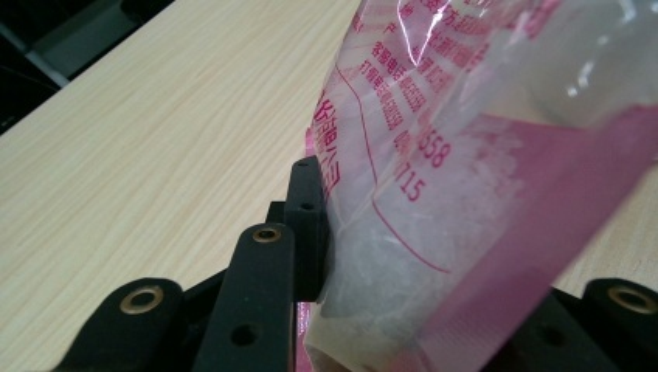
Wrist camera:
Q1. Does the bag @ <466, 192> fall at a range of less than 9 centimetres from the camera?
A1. yes

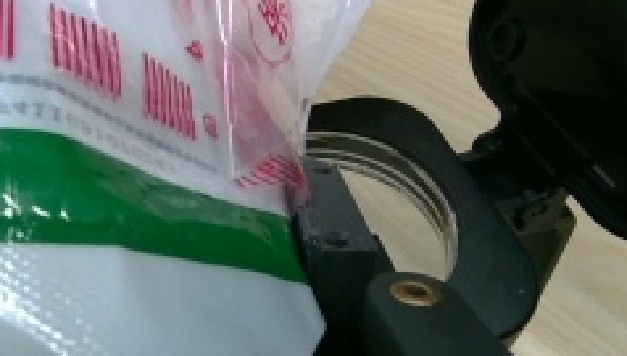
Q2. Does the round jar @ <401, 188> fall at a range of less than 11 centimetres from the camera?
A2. no

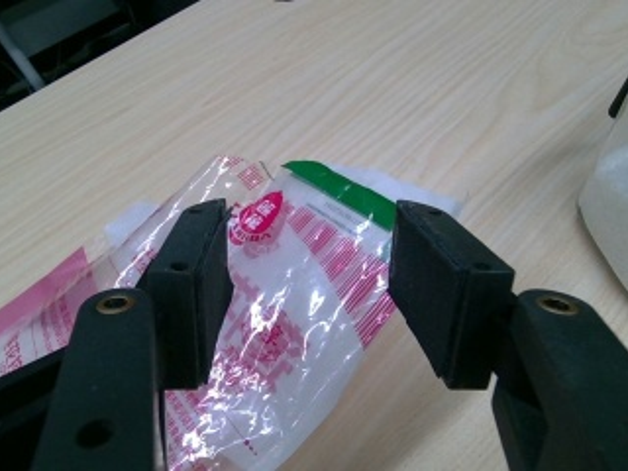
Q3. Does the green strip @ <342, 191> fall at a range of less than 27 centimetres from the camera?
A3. yes

